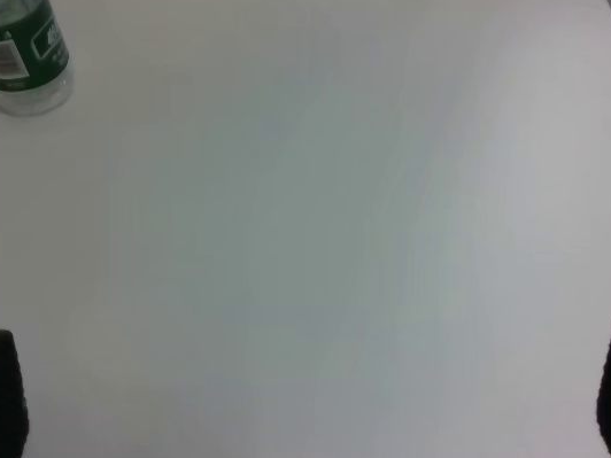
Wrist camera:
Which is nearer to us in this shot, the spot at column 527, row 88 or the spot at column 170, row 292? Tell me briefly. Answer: It looks like the spot at column 170, row 292 is nearer.
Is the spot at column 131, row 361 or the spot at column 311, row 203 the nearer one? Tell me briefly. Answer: It's the spot at column 131, row 361.
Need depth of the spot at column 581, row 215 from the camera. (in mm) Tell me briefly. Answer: It's about 392 mm away.
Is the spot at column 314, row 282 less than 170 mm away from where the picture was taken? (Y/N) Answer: N
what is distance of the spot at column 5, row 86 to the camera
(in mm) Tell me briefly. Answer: Maybe 420 mm.
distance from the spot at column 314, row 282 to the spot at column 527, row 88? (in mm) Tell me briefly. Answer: Best guess: 204 mm.
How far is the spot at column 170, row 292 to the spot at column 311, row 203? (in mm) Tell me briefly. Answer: Estimated: 95 mm.
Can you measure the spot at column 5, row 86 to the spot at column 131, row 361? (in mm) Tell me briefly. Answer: About 196 mm apart.
